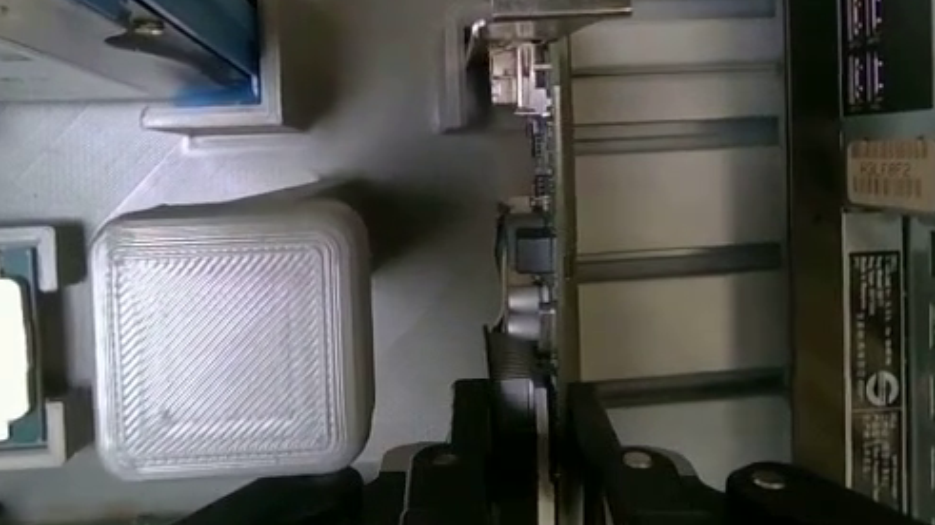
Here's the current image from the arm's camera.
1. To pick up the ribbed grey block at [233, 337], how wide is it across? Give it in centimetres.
3 centimetres
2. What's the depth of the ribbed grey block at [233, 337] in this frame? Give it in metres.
0.08 metres
